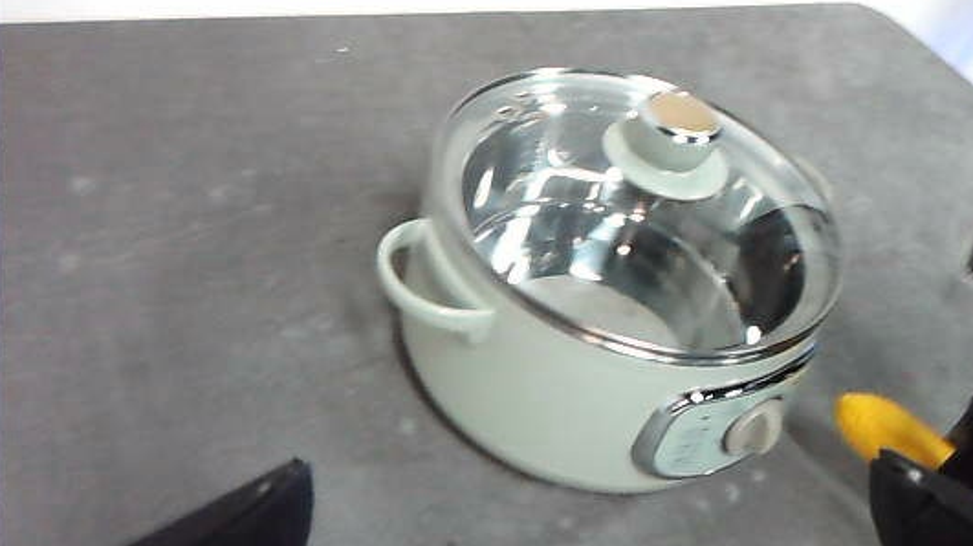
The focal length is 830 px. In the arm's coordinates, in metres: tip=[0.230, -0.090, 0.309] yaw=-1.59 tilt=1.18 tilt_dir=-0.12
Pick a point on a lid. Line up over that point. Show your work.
Lid: at (636, 224)
Going straight down, the gripper lands: below the picture
Gap right in the picture ≈ 0.084 m
Gap up in the picture ≈ 0.370 m
Picture right, in the arm's axes = (cos(yaw), sin(yaw)) = (cos(-1.59), sin(-1.59)) = (-0.019, -1.000)
Picture up, in the arm's axes = (-sin(yaw), cos(yaw)) = (1.000, -0.019)
Move = gap right * picture right + gap up * picture up = 0.084 * (-0.019, -1.000) + 0.370 * (1.000, -0.019) = (0.368, -0.091) m
Target = tip + move = (0.230, -0.090) + (0.368, -0.091) = (0.598, -0.181) m
Distance to move = sqrt(0.368^2 + (-0.091)^2) = 0.379 m
Lined up already (within 0.02 m)? 0.379 >= 0.02, so no
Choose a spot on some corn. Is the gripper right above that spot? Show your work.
Corn: at (885, 425)
Going straight down, the gripper lands: below the picture
Gap right in the picture ≈ 0.237 m
Gap up in the picture ≈ 0.237 m
Picture right, in the arm's axes = (cos(yaw), sin(yaw)) = (cos(-1.59), sin(-1.59)) = (-0.019, -1.000)
Picture up, in the arm's axes = (-sin(yaw), cos(yaw)) = (1.000, -0.019)
Move = gap right * picture right + gap up * picture up = 0.237 * (-0.019, -1.000) + 0.237 * (1.000, -0.019) = (0.232, -0.242) m
Target = tip + move = (0.230, -0.090) + (0.232, -0.242) = (0.462, -0.332) m
Distance to move = sqrt(0.232^2 + (-0.242)^2) = 0.335 m
Lined up (within 0.02 m)? 0.335 >= 0.02, so no
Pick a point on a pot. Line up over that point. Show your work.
Pot: at (526, 387)
Going straight down, the gripper lands: below the picture
Gap right in the picture ≈ 0.016 m
Gap up in the picture ≈ 0.198 m
Picture right, in the arm's axes = (cos(yaw), sin(yaw)) = (cos(-1.59), sin(-1.59)) = (-0.019, -1.000)
Picture up, in the arm's axes = (-sin(yaw), cos(yaw)) = (1.000, -0.019)
Move = gap right * picture right + gap up * picture up = 0.016 * (-0.019, -1.000) + 0.198 * (1.000, -0.019) = (0.198, -0.020) m
Target = tip + move = (0.230, -0.090) + (0.198, -0.020) = (0.428, -0.110) m
Distance to move = sqrt(0.198^2 + (-0.020)^2) = 0.199 m
Lined up already (within 0.02 m)? 0.199 >= 0.02, so no
